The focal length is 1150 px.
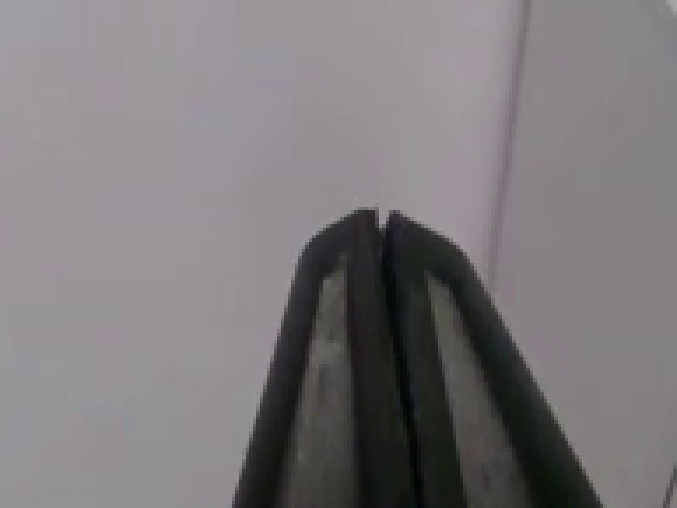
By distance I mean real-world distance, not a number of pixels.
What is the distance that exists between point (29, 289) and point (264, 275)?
138 mm

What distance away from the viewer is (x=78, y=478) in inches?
30.47

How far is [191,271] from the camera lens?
0.674 metres

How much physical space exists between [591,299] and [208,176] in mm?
236

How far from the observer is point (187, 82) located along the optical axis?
1.963 ft

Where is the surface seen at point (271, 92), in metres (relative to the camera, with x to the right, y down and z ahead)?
(-0.036, -0.084, 0.607)

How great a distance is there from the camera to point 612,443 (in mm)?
472

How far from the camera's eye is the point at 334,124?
2.038 feet

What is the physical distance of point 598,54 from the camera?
1.558 feet

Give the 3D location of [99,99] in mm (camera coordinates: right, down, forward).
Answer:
(-125, -80, 600)

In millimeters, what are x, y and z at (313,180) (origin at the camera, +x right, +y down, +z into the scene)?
(-15, -40, 641)

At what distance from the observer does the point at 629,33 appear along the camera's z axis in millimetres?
434

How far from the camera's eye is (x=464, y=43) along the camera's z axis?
59.9 centimetres

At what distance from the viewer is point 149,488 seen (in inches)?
31.05
